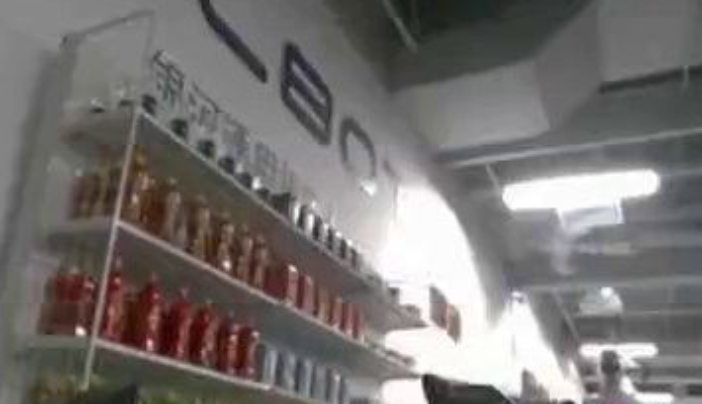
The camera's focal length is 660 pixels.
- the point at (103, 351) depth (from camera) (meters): 1.586
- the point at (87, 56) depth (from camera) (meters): 1.955
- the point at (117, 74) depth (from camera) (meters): 2.054
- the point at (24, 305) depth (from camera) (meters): 1.703
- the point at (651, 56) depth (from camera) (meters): 5.093
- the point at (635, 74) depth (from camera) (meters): 5.307
